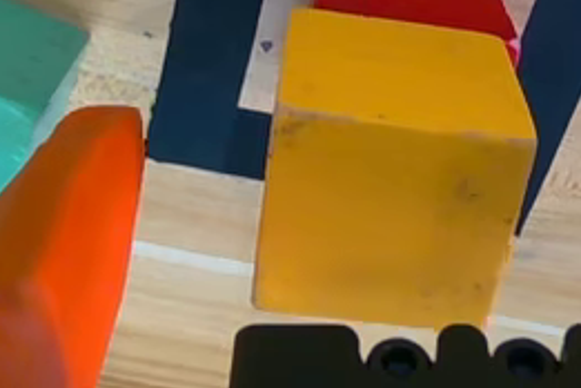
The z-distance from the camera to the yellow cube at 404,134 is 13.1 cm.
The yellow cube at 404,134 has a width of 3.9 cm.
